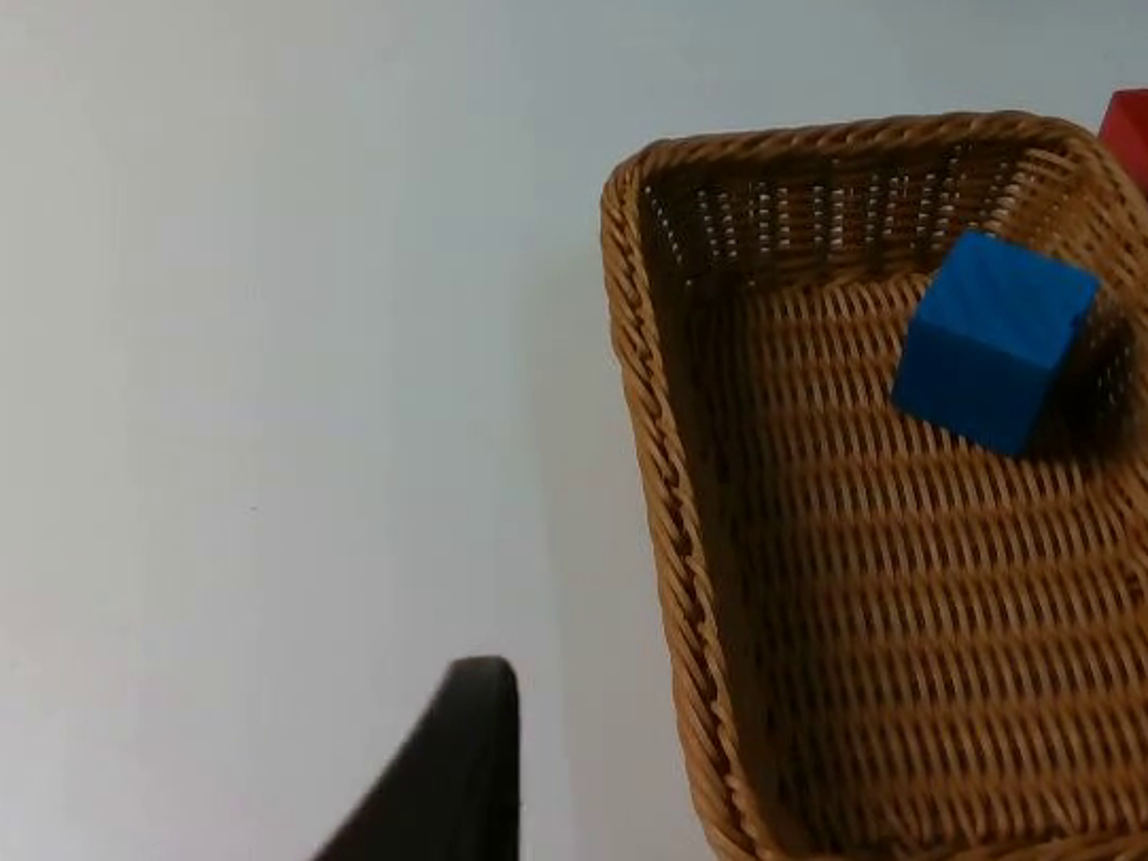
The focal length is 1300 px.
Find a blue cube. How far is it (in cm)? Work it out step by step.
Location: (994, 342)
Edge pixels: (950, 430), (1032, 251)
Apparent size = sqrt((1032 - 950)**2 + (430 - 251)**2) = 197 px
Real size ~ 7.0 cm
Distance = focal length * real size / apparent size = 1300 * 7.0 / 197 = 46.2 cm
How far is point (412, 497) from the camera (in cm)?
48.1
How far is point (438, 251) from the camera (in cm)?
56.8
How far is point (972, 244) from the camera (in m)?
0.467
